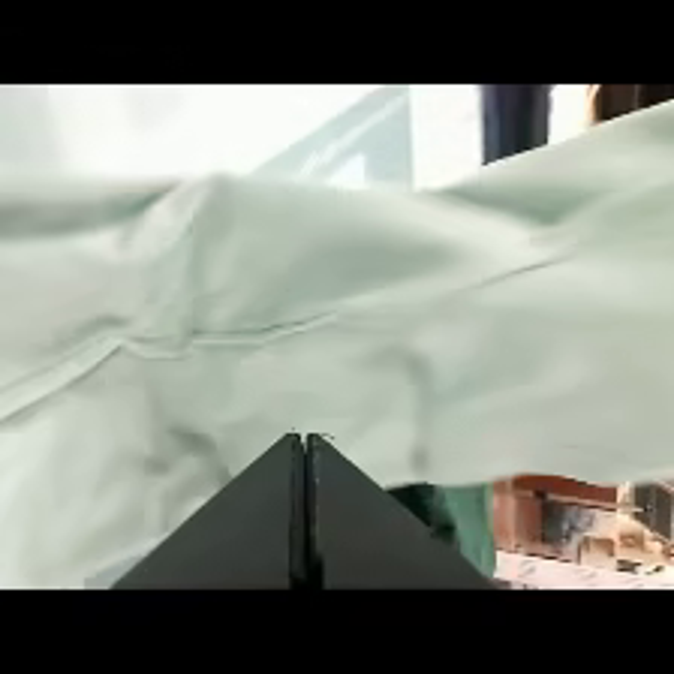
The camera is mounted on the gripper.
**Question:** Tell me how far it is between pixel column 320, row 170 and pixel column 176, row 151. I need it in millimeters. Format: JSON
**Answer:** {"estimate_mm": 147}

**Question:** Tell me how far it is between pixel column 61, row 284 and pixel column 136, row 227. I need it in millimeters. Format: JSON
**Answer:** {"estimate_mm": 44}

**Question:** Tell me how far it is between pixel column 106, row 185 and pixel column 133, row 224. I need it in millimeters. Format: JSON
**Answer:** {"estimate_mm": 22}

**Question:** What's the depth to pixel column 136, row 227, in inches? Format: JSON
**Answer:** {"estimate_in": 11.3}

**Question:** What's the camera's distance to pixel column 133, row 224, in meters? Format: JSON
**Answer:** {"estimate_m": 0.286}

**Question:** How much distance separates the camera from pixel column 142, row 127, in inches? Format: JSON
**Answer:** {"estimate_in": 11.1}

